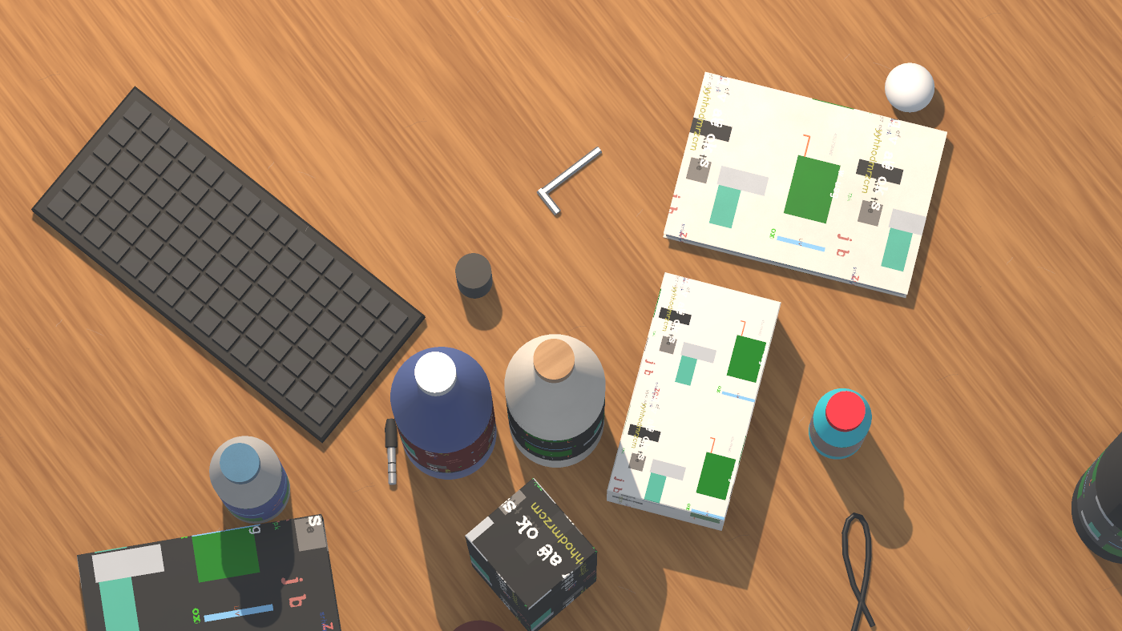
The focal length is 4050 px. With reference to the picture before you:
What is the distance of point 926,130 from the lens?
3244mm

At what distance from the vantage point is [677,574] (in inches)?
125.97

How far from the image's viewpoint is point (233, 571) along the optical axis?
10.409 ft

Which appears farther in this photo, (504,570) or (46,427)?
(46,427)

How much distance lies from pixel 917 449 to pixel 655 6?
418 mm

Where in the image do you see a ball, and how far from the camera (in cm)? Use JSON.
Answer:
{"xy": [910, 87], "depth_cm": 322.7}

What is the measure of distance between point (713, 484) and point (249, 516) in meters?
0.363

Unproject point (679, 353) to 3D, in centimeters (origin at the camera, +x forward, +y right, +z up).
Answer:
(316.4, 9.2, -3.0)

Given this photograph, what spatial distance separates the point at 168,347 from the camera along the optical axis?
323.3 centimetres

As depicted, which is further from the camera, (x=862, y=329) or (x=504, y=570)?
(x=862, y=329)

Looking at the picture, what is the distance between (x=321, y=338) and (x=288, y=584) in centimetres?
20.0

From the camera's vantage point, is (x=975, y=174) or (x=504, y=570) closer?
(x=504, y=570)

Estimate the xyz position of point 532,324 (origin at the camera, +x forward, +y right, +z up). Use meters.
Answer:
(3.235, -0.023, -0.007)

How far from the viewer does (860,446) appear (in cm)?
320.7

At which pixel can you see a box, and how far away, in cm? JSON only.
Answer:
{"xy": [692, 401], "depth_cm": 315.7}

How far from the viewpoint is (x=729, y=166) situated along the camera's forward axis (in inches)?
127.55

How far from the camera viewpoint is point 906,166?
3.239 metres

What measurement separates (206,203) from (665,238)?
0.369 metres

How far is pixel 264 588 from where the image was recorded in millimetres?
3170
